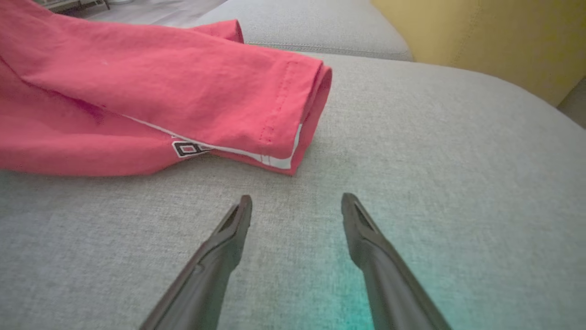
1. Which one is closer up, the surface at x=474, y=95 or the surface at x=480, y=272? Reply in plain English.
In this photo, of the surface at x=474, y=95 and the surface at x=480, y=272, the one closer to the camera is the surface at x=480, y=272.
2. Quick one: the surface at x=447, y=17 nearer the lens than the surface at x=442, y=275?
nope
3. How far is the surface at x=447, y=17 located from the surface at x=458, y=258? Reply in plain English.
The segment joining the surface at x=447, y=17 and the surface at x=458, y=258 has a length of 21.0 inches.
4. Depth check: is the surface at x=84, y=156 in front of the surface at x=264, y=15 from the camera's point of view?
yep
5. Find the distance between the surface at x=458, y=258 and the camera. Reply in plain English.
The surface at x=458, y=258 sits 4.5 inches from the camera.
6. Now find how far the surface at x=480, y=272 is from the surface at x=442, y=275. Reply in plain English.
From the surface at x=442, y=275 to the surface at x=480, y=272 it is 0.9 inches.
